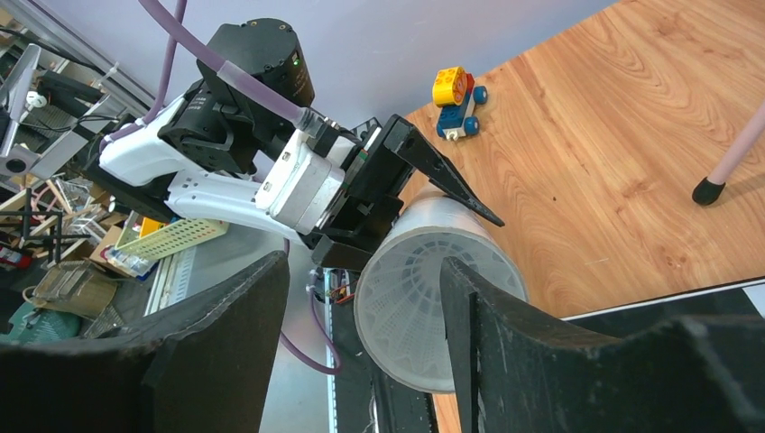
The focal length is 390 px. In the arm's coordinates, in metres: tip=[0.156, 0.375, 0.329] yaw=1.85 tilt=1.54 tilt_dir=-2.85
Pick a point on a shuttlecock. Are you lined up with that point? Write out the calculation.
Shuttlecock: pixel (408, 281)
Where the gripper would land if lowered straight down: (369, 266)
Gap right in the picture: about 0.008 m
Gap up in the picture: about -0.001 m
Picture right, in the arm's axes = (cos(yaw), sin(yaw)) = (cos(1.85), sin(1.85)) = (-0.276, 0.961)
Picture up, in the arm's axes = (-sin(yaw), cos(yaw)) = (-0.961, -0.276)
Move = gap right * picture right + gap up * picture up = 0.008 * (-0.276, 0.961) + (-0.001) * (-0.961, -0.276) = (-0.001, 0.008) m
Target = tip + move = (0.156, 0.375) + (-0.001, 0.008) = (0.155, 0.383) m
Length of the move = sqrt((-0.001)^2 + 0.008^2) = 0.008 m
Lined up (within 0.02 m)? 0.008 < 0.02, so yes
